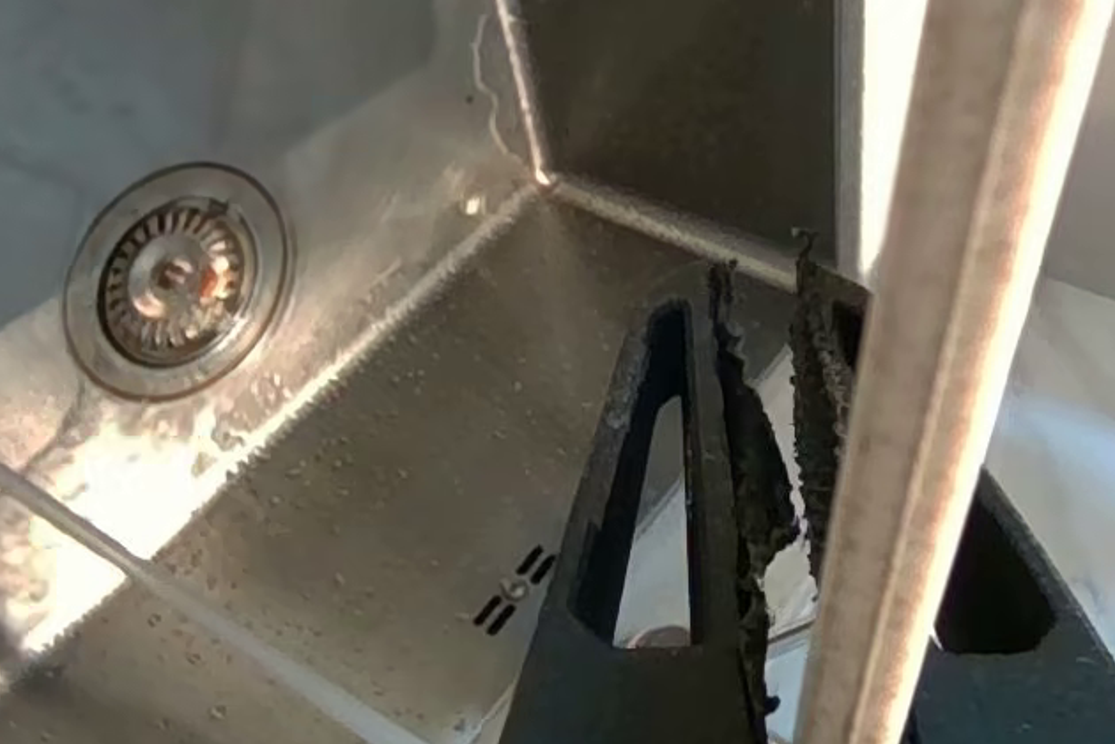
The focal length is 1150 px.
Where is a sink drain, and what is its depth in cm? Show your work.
Pixel: (176, 289)
Edges: (87, 370), (264, 194)
Size in pixels = √((264 - 87)² + (370 - 194)²) = 250 px
Physical size ≈ 11.3 cm
Depth = focal length · physical size / size in pixels = 1150 · 11.3 / 250 = 52.0 cm
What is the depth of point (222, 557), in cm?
55.9
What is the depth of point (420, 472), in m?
0.588
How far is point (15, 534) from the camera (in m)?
0.500
